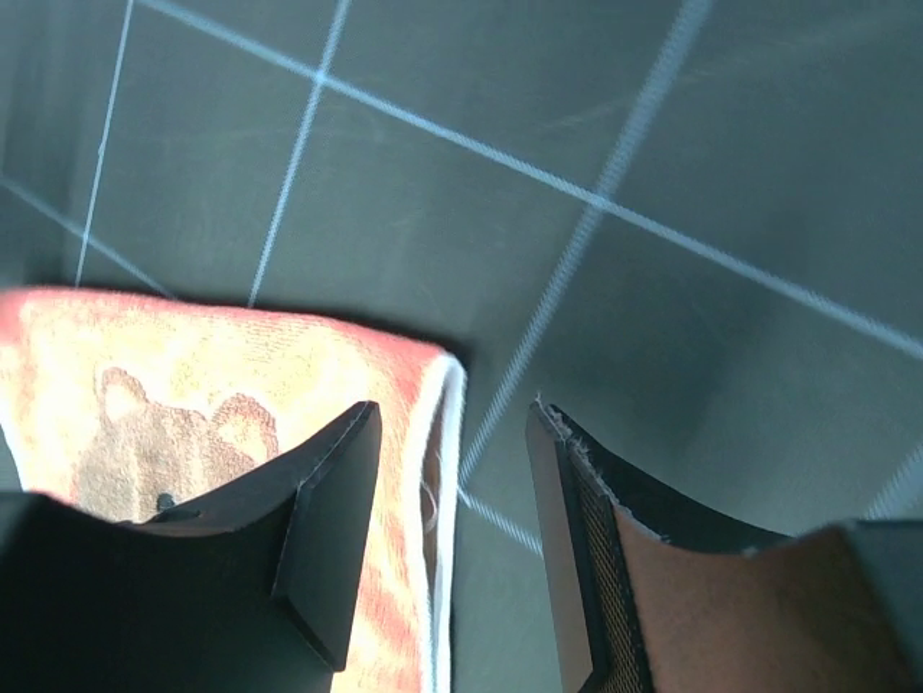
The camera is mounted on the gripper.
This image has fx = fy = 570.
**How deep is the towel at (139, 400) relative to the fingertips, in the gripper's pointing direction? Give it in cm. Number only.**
6

